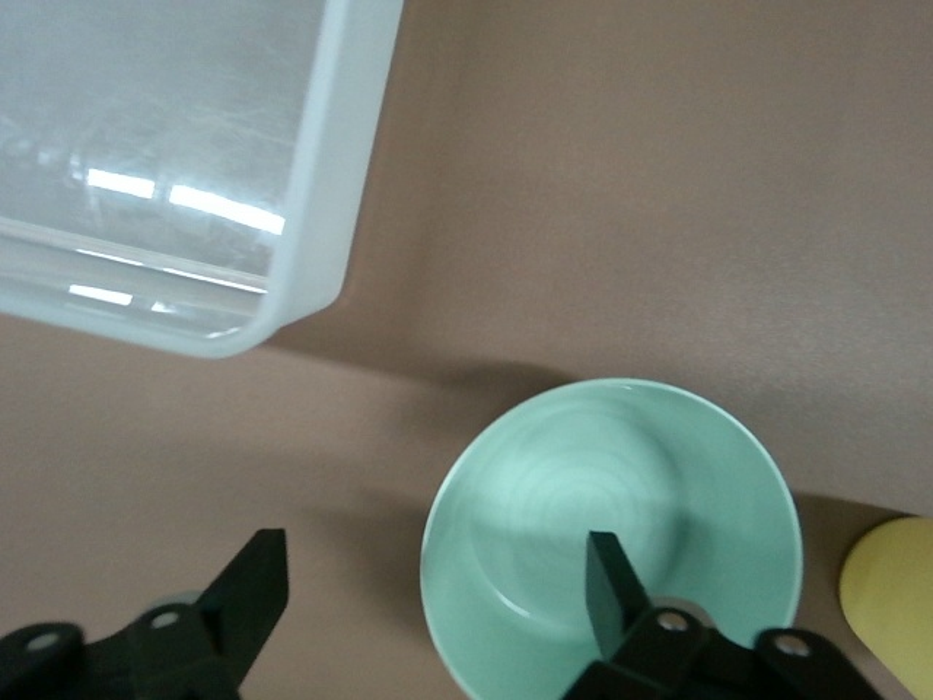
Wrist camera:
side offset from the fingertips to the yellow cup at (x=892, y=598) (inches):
6.3 right
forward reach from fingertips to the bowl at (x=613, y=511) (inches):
2.2
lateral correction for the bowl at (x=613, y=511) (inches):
2.6 right
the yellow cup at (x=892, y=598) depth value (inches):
7.8
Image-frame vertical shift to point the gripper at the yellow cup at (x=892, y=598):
down
